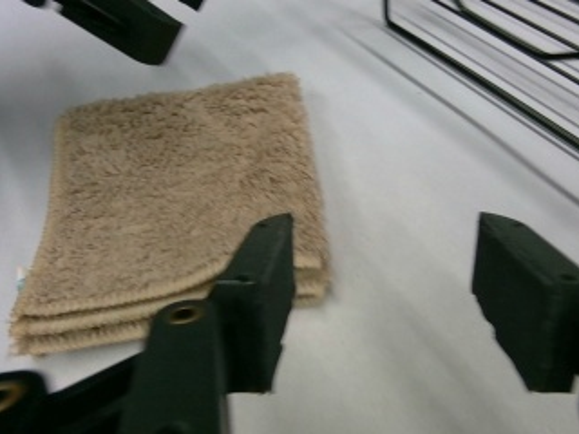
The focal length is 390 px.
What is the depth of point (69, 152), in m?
0.19
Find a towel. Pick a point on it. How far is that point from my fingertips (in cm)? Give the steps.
Where the fingertips would meet: pixel (381, 239), depth ≈ 11.2 cm
Towel: pixel (181, 165), depth ≈ 18.7 cm
Ahead = object depth - fingertip depth = 18.7 - 11.2 = 7.5 cm
Right of the fingertips ≈ -8.9 cm
Down from the fingertips ≈ -3.1 cm
Straight-line distance = √(ahead² + right² + down²) = √(7.5² + (-8.9)² + (-3.1)²) = 12.0 cm
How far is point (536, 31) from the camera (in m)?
0.24
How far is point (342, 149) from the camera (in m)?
0.21
